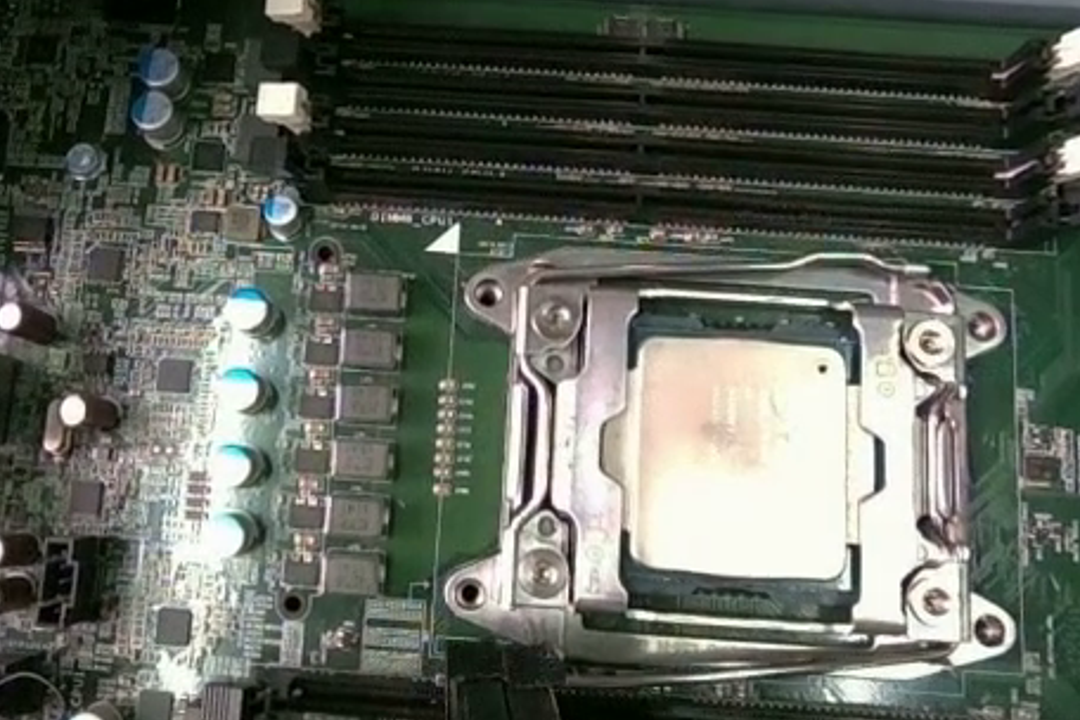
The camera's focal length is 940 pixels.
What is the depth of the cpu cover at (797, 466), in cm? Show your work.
True span ≈ 8.2 cm
Endpoints: (508, 466), (965, 466)
Apparent span = 965 - 508 = 457 px
Depth = focal length × true span / apparent span = 940 × 8.2 / 457 = 16.9 cm
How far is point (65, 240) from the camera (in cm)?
18.4
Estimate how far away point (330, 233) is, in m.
0.183
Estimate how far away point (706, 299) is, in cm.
17.6
